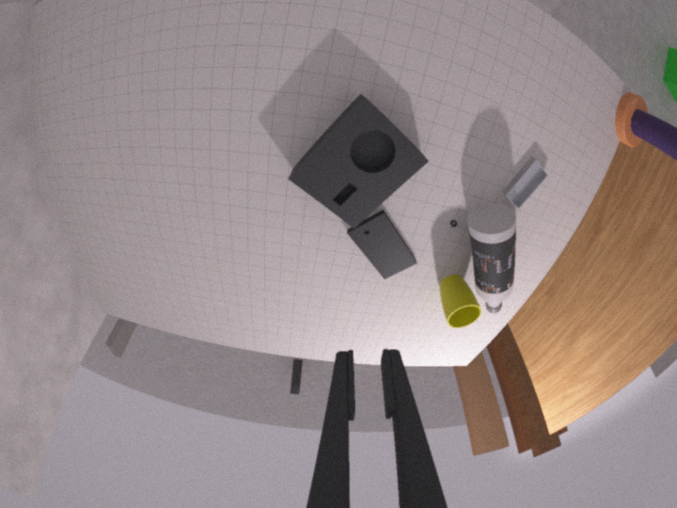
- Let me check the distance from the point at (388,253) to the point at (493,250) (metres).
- 0.143 m.
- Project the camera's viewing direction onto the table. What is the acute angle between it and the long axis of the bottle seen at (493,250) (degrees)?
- 24 deg.
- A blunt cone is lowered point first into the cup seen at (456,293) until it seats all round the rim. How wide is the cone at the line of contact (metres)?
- 0.052 m.
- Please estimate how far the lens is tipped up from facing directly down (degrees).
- 39 deg.
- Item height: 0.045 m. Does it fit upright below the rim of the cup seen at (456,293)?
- Yes.
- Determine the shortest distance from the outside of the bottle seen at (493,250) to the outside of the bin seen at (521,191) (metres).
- 0.011 m.
